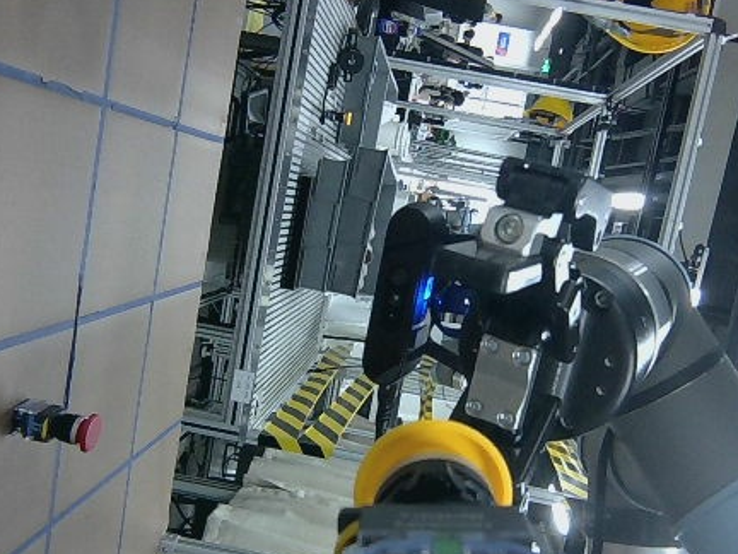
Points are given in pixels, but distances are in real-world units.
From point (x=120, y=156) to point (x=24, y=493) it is 387mm.
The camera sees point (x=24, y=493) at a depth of 833mm.
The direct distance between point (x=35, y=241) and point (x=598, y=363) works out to 601mm.
